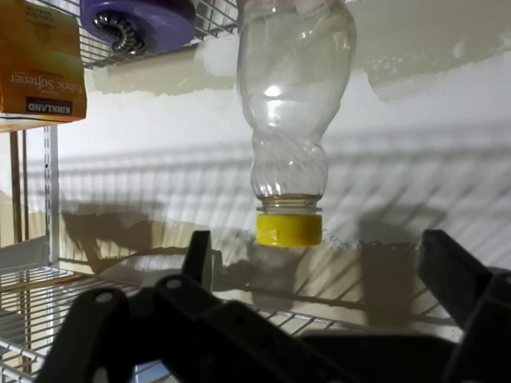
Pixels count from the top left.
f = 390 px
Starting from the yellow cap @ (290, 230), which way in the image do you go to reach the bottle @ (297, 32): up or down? Up.
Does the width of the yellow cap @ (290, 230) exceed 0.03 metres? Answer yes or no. No.
